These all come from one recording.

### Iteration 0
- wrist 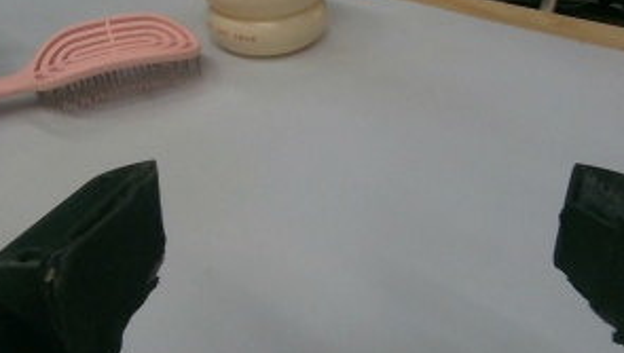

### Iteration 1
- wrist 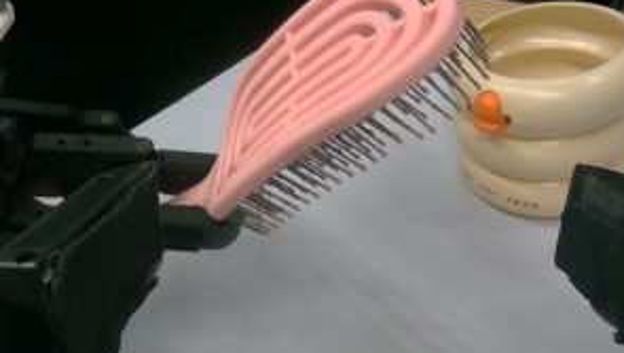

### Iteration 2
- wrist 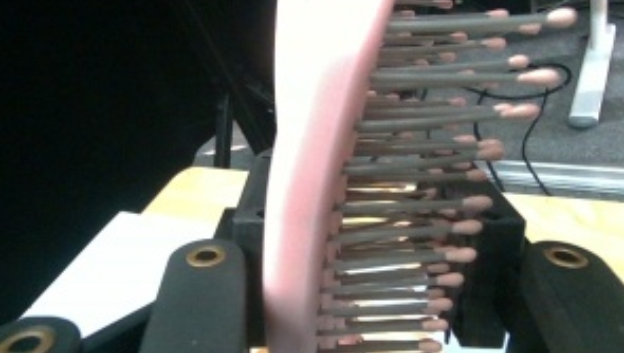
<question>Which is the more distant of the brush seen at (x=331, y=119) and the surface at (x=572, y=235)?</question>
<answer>The surface at (x=572, y=235).</answer>
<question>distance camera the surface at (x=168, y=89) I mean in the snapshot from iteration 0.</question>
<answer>335 mm.</answer>
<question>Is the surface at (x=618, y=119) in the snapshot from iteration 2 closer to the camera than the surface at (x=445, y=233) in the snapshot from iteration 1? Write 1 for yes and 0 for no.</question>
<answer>0</answer>
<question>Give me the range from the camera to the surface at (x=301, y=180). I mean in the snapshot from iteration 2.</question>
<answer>63 mm.</answer>
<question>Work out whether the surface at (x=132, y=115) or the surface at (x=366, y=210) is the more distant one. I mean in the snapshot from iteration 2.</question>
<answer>The surface at (x=132, y=115).</answer>
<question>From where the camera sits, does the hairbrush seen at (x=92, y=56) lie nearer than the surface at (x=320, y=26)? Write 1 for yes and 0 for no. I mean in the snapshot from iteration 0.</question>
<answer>1</answer>
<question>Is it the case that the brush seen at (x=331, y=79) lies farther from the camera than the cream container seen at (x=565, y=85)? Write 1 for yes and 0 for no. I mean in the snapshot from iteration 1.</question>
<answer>0</answer>
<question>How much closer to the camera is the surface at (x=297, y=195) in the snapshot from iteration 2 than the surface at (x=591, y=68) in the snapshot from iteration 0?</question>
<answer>275 mm.</answer>
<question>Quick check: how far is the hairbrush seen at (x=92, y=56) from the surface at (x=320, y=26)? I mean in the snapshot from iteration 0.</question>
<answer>172 mm.</answer>
